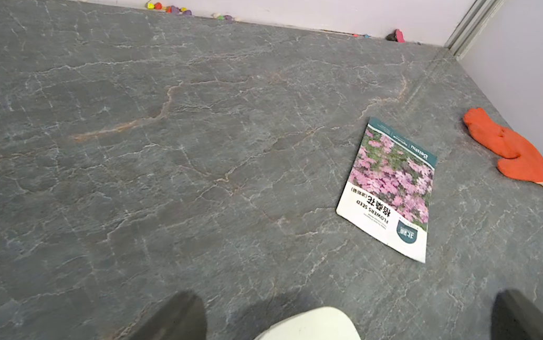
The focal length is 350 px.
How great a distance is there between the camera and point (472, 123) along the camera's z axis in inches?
21.74

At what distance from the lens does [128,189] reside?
34.3cm

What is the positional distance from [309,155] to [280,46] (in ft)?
0.63

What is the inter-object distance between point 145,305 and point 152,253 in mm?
36

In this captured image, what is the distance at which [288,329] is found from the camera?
0.28 meters

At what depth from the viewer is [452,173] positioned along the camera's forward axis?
487mm

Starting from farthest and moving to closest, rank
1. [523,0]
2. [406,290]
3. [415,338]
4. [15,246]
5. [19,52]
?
[523,0] > [19,52] > [406,290] > [415,338] > [15,246]

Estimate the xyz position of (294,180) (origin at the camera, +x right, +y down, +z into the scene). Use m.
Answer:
(0.029, 0.009, 0.399)

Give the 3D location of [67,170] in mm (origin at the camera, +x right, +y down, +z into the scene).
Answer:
(-163, -4, 337)

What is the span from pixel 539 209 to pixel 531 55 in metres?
0.31

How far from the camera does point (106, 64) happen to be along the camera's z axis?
1.344 feet

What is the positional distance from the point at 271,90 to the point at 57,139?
0.23 metres

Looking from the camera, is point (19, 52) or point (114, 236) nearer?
point (114, 236)

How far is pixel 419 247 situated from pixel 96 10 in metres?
0.46

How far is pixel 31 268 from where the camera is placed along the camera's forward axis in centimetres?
29.5

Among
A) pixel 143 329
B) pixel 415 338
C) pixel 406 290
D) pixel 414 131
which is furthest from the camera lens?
pixel 414 131

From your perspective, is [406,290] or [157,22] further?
[157,22]

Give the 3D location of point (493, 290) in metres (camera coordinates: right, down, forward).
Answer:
(0.259, 0.131, 0.394)

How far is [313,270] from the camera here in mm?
347

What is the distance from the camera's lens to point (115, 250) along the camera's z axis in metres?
0.31

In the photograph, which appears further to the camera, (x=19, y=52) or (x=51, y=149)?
(x=19, y=52)

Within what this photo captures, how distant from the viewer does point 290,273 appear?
0.34 meters

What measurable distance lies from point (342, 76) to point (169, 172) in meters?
0.30
